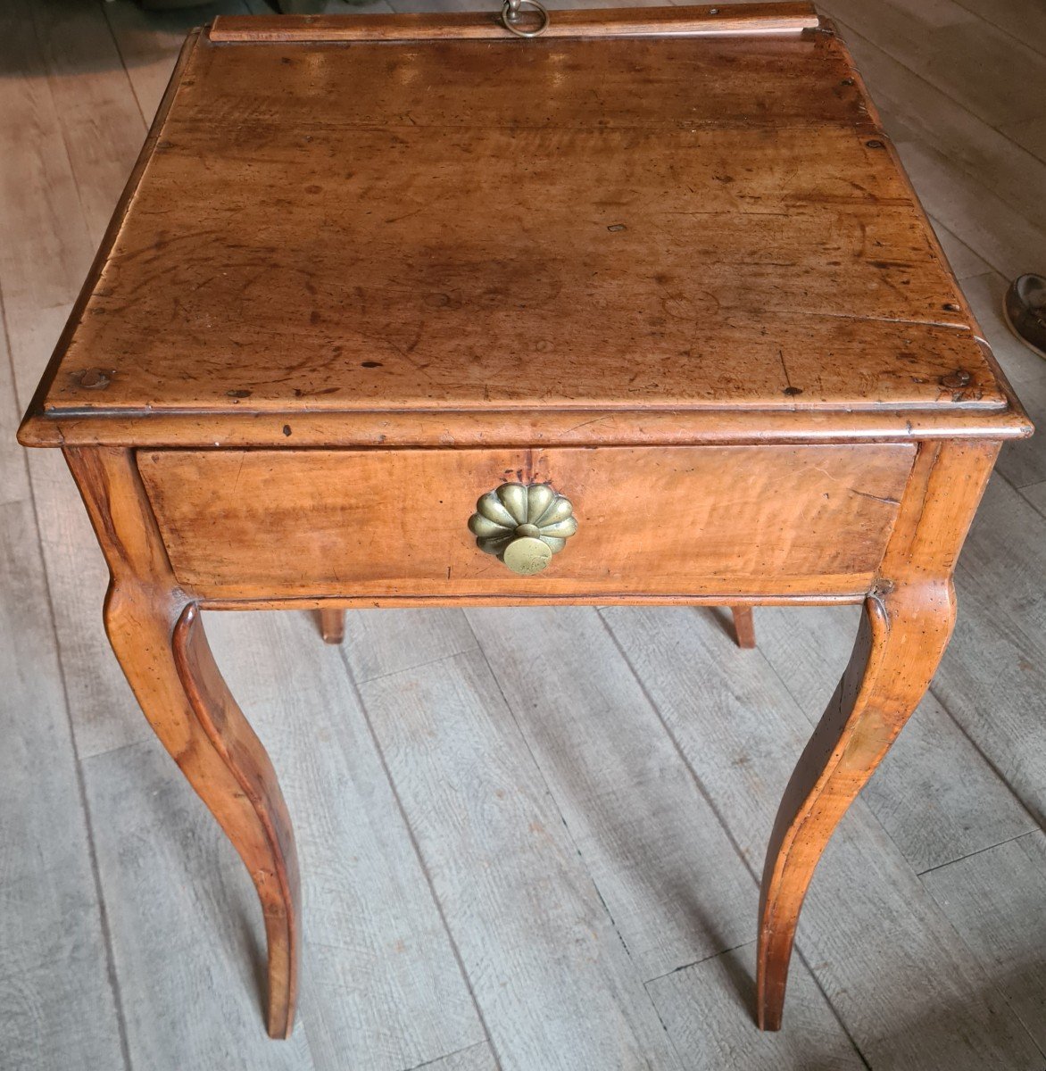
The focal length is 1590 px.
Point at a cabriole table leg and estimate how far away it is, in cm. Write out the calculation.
Location: (195, 706)
Opposite edges: (92, 449), (289, 1032)
Span in pixels = √((289 - 92)² + (1032 - 449)²) = 615 px
Actual span ≈ 40.0 cm
Depth = focal length · actual span / span in pixels = 1590 · 40.0 / 615 = 103.4 cm
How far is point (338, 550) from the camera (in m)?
0.986
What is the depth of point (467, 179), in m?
1.097
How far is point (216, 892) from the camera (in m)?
1.423
